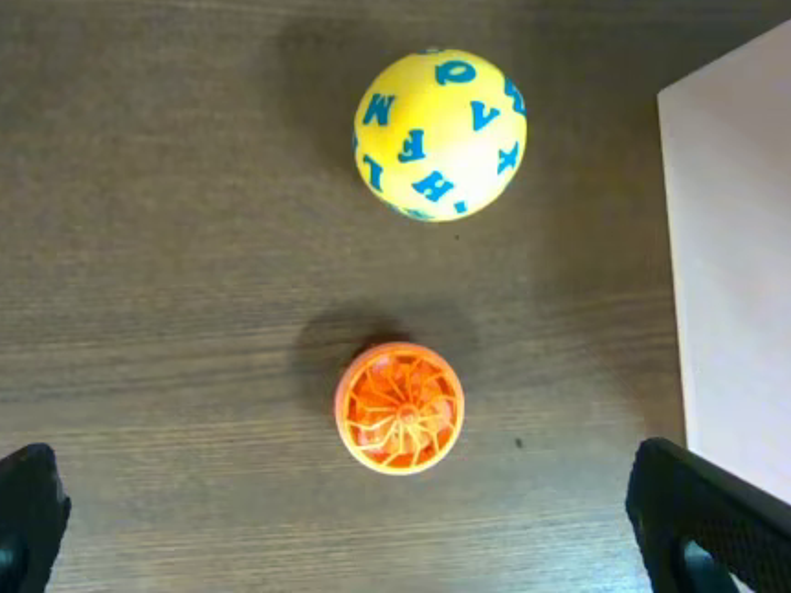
### If a printer prints this photo starting from its bottom edge, which of the yellow letter ball at pixel (443,107) or the orange disc at pixel (401,397) gets printed first?
The orange disc

### If the image is revealed gradually from the bottom up, which of the yellow letter ball at pixel (443,107) or the orange disc at pixel (401,397) appears last?
The yellow letter ball

